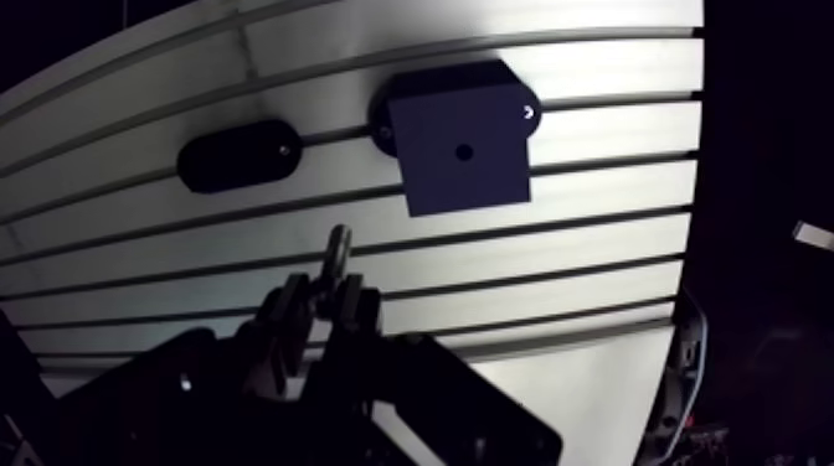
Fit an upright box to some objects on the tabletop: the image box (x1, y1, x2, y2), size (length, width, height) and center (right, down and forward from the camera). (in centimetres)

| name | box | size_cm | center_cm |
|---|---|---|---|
| dark box with hole | [371, 61, 541, 216] | [11.2, 7.6, 7.1] | [2.6, -6.6, 29.4] |

